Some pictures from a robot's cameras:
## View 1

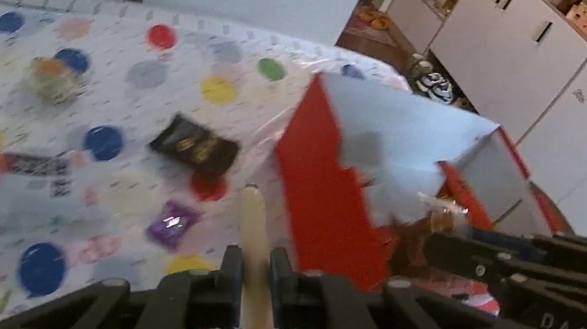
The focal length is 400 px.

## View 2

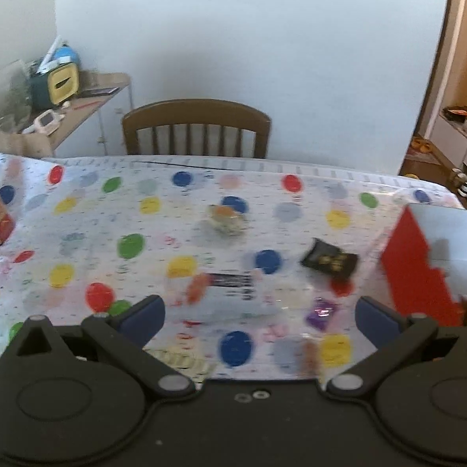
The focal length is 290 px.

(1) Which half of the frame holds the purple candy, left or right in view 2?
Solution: Right
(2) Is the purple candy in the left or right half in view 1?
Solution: Left
